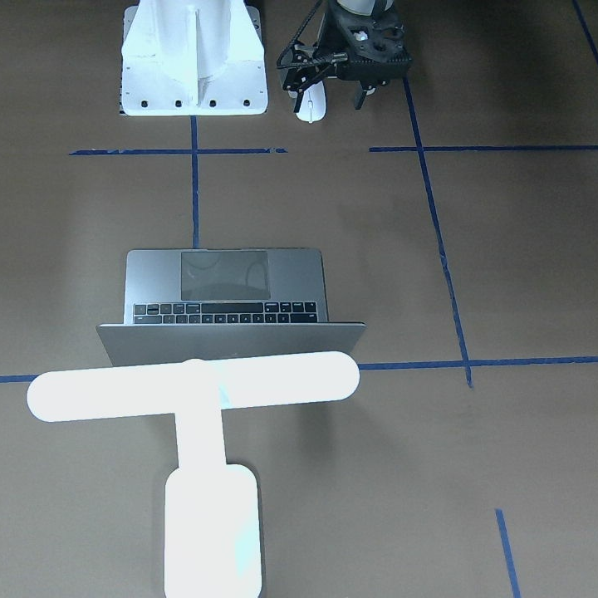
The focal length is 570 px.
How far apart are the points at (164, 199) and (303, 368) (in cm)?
55.6
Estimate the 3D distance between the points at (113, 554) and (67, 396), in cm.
36.3
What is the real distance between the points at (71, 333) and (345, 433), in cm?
42.4
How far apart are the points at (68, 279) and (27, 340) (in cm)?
11.3
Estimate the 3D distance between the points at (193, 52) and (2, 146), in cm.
36.2
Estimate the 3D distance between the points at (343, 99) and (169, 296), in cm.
50.4
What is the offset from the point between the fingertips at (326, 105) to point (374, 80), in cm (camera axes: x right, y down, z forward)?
5.9, -2.0, -3.7
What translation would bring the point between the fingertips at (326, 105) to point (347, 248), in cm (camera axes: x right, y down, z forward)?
5.4, 18.8, 12.9
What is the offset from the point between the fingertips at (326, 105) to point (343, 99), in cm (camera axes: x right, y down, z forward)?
6.9, -9.8, 24.8
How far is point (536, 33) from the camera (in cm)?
115.4
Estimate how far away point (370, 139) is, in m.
1.027
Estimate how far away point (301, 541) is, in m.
0.749
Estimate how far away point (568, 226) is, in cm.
96.9
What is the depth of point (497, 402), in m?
0.841
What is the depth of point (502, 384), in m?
0.850
